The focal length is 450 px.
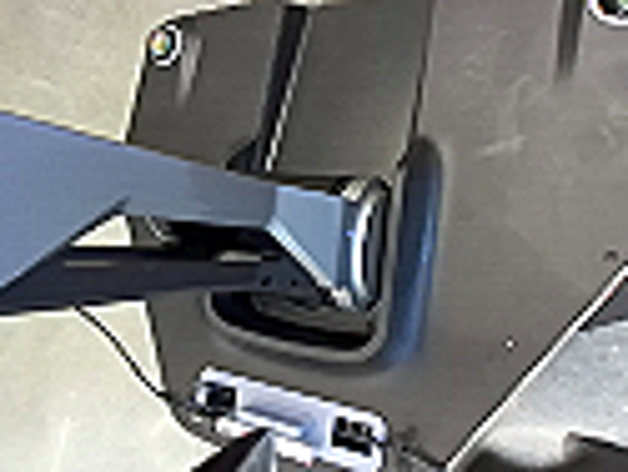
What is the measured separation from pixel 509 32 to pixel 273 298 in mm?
375

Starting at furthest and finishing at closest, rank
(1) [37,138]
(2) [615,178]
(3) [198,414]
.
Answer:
(3) [198,414]
(2) [615,178]
(1) [37,138]

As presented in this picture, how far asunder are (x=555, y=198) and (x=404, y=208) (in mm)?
128

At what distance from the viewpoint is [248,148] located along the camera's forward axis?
1.771 feet

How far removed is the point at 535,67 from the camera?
396 millimetres

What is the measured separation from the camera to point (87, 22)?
1.136 meters

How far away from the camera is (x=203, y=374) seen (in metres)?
0.522

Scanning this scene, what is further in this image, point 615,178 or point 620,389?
point 620,389

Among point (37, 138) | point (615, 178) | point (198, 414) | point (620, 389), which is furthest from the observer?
point (620, 389)

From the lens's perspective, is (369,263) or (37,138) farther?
(369,263)

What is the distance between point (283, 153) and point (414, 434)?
34.0 cm

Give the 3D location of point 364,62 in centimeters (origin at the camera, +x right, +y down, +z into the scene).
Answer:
(5.9, -20.3, 52.7)

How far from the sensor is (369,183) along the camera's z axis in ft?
1.258

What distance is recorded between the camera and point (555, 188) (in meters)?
0.371

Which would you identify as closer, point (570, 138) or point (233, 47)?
point (570, 138)

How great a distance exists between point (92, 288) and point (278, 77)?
0.396 meters

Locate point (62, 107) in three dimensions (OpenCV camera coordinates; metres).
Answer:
(-0.615, -0.316, 1.177)

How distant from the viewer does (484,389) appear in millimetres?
366

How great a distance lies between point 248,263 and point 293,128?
0.885 ft

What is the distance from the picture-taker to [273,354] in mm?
478

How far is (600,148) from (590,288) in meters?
0.119

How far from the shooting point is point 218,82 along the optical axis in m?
0.585

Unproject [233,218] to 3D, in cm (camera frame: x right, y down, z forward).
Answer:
(-4.8, -1.1, 27.9)
